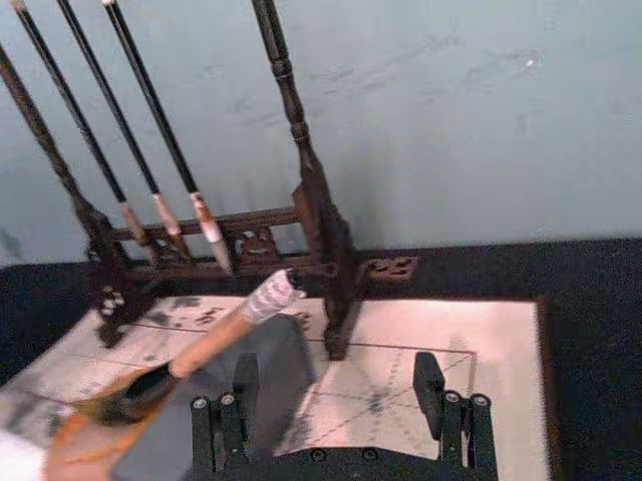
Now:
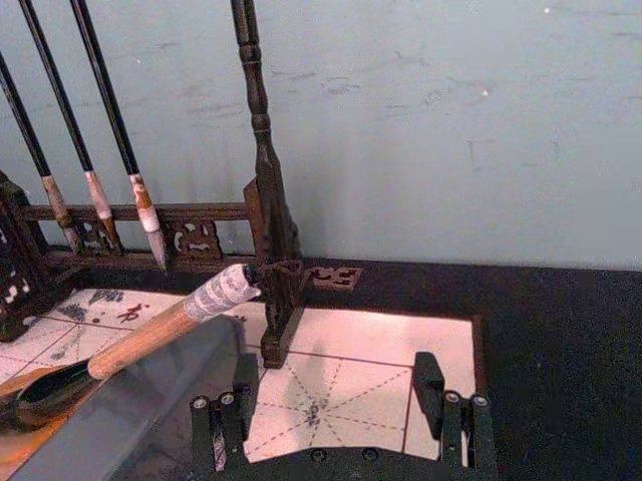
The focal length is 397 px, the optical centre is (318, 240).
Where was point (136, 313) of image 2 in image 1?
[211, 316]
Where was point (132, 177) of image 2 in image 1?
[193, 195]
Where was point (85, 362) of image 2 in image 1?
[167, 363]
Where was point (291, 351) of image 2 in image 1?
[352, 343]
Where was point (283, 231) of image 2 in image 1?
[333, 230]
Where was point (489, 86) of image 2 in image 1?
[533, 55]
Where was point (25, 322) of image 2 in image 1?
[120, 330]
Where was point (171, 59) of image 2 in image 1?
[217, 79]
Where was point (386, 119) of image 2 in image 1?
[427, 105]
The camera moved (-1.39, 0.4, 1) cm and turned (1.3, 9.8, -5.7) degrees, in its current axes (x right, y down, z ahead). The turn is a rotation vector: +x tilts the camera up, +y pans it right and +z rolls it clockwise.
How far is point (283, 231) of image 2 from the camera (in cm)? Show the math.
In image 1: (333, 230)
Lens distortion: small
Without the rotation = (333, 230) rotated by (-1.3, -9.8, 5.7) degrees = (265, 237)
Shift in x = 265 − 283 = -18 px
Pixels from centre = 265 − 318 = -53 px
Depth = (focal length × move right − pixels from centre × move ahead) ÷ shift = (397 × (-1.39) − (-53) × 1) ÷ (-18) = (-551.83 − (-53)) ÷ (-18) = -498.83 ÷ (-18) = 27.7 cm
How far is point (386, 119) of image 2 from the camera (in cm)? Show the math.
In image 1: (427, 105)
Lens distortion: small
Without the rotation = (427, 105) rotated by (-1.3, -9.8, 5.7) degrees = (368, 127)
Shift in x = 368 − 386 = -18 px
Pixels from centre = 368 − 318 = 50 px
Depth = (focal length × move right − pixels from centre × move ahead) ÷ shift = (397 × (-1.39) − 50 × 1) ÷ (-18) = (-551.83 − 50) ÷ (-18) = -601.83 ÷ (-18) = 33.4 cm
